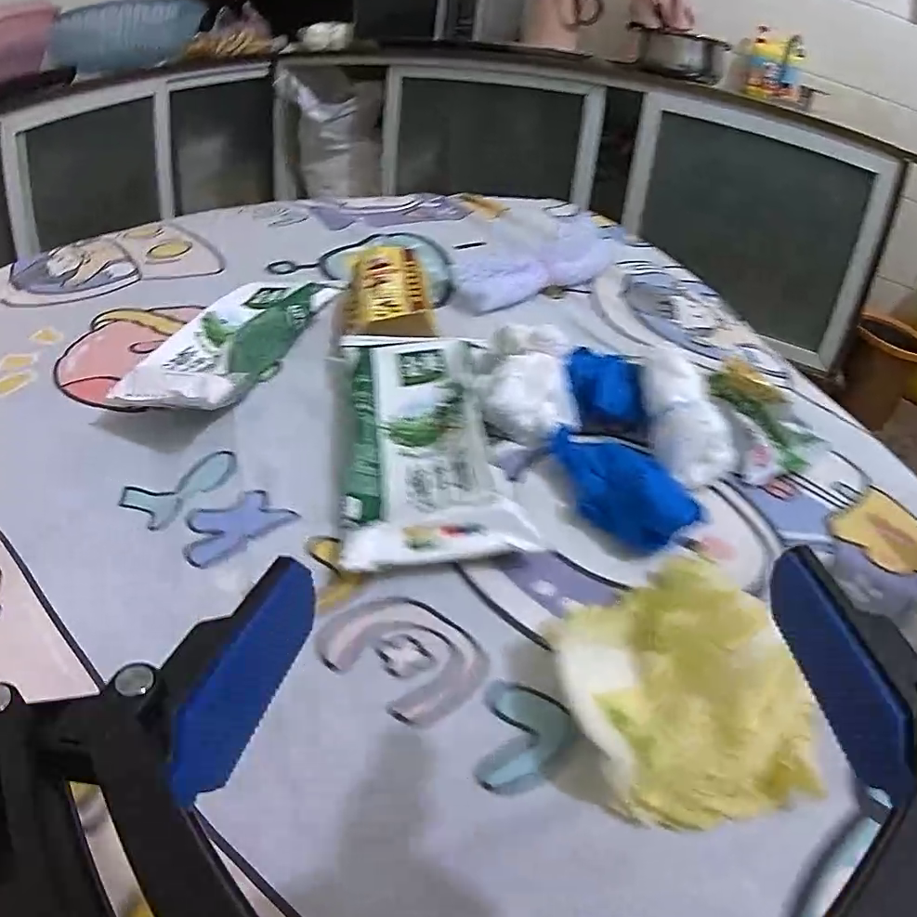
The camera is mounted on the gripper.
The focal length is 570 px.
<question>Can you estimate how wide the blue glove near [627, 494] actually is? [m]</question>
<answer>It's about 0.046m across.</answer>
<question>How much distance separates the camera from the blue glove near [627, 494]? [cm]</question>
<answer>I'd estimate 26.3cm.</answer>
